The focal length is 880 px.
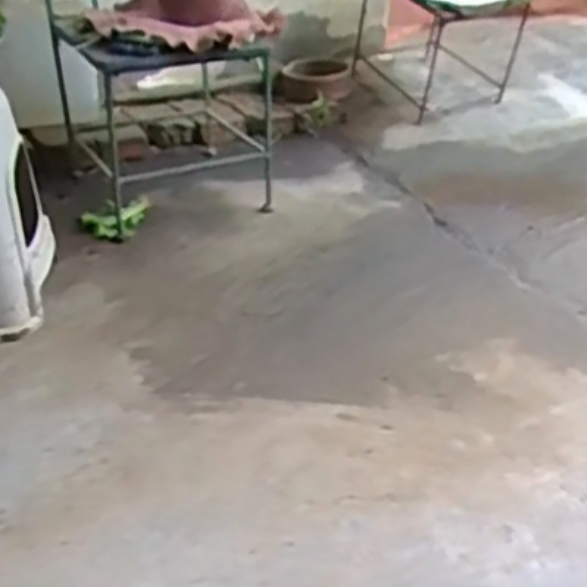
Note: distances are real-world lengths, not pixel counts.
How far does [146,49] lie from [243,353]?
1.631 feet

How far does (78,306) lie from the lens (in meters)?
1.330

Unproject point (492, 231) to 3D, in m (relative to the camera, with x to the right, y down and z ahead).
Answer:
(0.355, -0.110, 1.584)

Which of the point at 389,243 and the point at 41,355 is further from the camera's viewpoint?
the point at 389,243

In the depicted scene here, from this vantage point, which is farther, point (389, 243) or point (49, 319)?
point (389, 243)

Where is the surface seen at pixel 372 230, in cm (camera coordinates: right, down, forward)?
(14.1, -11.2, 157.5)

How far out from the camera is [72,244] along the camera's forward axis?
1448 mm

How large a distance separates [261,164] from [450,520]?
0.804 meters

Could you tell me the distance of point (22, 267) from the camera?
3.942ft

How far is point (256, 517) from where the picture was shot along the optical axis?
0.997 meters

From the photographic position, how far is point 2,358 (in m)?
1.233

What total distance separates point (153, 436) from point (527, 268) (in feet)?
2.422

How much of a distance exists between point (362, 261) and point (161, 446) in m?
0.528

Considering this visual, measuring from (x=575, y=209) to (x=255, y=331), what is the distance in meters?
0.729

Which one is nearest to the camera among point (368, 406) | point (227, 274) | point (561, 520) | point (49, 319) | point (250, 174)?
point (561, 520)

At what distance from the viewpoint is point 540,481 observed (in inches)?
42.21

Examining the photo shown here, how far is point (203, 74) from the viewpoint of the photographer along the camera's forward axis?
5.893 ft

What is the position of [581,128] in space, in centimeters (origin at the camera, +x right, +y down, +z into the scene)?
(64.8, -37.0, 200.9)

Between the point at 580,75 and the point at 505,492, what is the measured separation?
1.421m

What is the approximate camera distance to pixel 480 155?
1.852 meters

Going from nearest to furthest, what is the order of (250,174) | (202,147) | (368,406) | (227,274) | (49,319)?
1. (368,406)
2. (49,319)
3. (227,274)
4. (250,174)
5. (202,147)

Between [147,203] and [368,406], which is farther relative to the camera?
[147,203]

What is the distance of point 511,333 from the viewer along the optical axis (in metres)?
1.319
